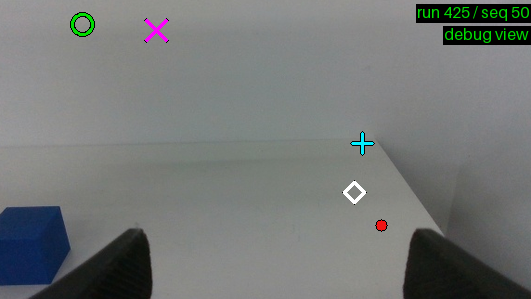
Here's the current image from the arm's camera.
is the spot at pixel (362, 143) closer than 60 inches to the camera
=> yep
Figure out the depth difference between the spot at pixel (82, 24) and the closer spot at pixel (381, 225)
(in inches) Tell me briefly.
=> Close to 4.5 inches.
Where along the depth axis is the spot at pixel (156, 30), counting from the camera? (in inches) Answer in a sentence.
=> It's 23.1 inches away.
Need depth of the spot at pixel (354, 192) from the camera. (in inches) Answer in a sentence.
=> The spot at pixel (354, 192) sits about 20.7 inches away.
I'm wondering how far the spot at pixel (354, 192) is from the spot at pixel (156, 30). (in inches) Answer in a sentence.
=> They're about 13.8 inches apart.
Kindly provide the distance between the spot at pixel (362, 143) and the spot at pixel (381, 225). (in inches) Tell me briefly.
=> Straight line: 8.9 inches.
